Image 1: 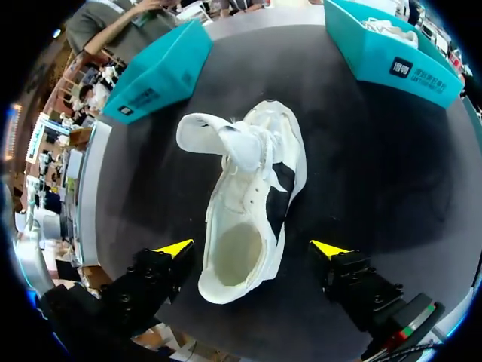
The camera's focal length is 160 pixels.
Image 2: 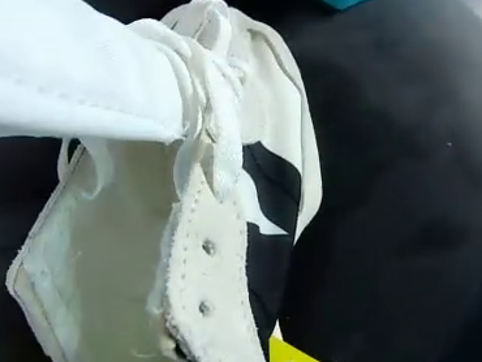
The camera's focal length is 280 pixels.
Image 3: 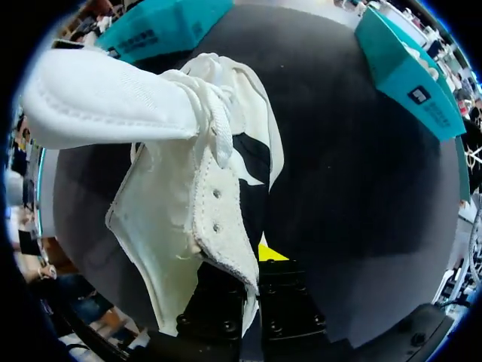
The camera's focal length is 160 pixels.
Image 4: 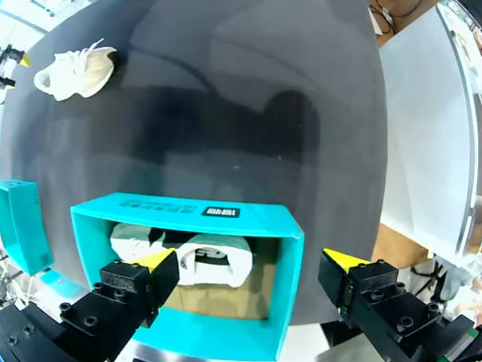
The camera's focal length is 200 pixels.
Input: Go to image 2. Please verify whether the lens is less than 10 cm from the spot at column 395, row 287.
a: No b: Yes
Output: a
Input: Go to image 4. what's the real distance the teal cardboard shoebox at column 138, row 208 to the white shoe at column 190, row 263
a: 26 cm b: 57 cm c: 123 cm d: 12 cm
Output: d
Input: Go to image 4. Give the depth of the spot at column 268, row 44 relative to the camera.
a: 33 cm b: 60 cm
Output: a
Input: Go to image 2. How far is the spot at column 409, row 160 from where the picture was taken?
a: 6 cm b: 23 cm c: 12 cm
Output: b
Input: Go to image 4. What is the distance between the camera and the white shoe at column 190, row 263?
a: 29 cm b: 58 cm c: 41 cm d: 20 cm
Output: a
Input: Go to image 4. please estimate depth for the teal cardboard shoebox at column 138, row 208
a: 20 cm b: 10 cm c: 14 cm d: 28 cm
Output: d
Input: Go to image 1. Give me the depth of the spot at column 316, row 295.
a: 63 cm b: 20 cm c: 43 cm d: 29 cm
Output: b
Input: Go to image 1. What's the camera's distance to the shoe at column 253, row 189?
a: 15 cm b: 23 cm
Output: a
